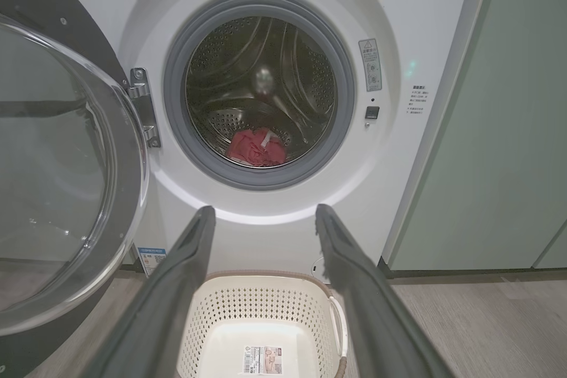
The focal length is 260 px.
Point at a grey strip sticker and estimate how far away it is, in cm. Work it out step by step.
Pixel: (370, 65)
Edges: (367, 39), (376, 90)
Apparent size = √((376 − 367)² + (90 − 39)²) = 52 px
Real size ≈ 8.0 cm
Depth = focal length × real size / apparent size = 260 × 8.0 / 52 = 40.0 cm
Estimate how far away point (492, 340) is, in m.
0.590
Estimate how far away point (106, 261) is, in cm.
29.7
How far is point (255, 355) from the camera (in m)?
0.555
